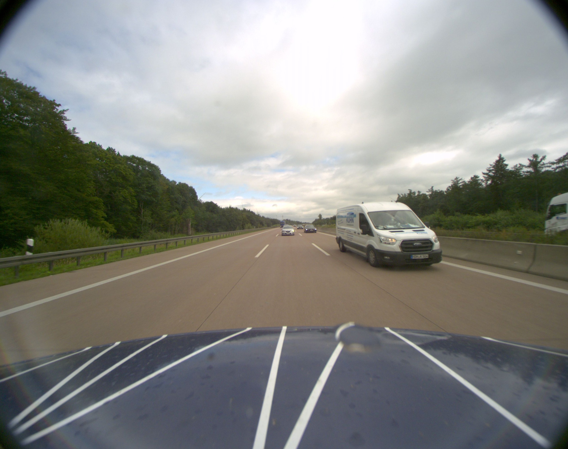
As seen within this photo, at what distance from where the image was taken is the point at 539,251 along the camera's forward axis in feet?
17.5

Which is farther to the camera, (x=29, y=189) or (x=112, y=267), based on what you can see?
(x=29, y=189)

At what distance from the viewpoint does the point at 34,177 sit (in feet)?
71.3

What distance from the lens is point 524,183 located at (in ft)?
226

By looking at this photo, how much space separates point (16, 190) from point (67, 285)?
27.6m

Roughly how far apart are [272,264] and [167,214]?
69.2 metres

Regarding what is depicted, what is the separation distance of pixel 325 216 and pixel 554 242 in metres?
10.1

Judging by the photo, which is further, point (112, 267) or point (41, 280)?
point (112, 267)

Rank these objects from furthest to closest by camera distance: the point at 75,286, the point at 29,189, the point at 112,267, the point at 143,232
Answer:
the point at 143,232, the point at 29,189, the point at 112,267, the point at 75,286

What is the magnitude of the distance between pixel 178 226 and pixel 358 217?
248 feet

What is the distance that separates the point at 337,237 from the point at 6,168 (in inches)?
1659

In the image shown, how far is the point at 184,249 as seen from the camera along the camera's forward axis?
49.3ft

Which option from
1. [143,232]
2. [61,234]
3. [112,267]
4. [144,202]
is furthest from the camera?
[144,202]

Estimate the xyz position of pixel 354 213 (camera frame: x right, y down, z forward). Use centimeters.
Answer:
(401, -74, 1152)

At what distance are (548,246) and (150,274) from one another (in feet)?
42.9

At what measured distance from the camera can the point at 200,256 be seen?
11225 mm

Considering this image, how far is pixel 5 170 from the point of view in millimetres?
20823

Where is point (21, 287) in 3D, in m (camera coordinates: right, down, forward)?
(-8.17, 1.88, 6.18)

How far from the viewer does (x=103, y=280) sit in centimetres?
662

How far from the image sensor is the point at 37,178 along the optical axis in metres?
22.0

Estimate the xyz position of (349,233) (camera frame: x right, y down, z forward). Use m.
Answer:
(3.29, 0.34, 10.11)

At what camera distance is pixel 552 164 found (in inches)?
2463

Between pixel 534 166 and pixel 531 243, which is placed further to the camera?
pixel 534 166
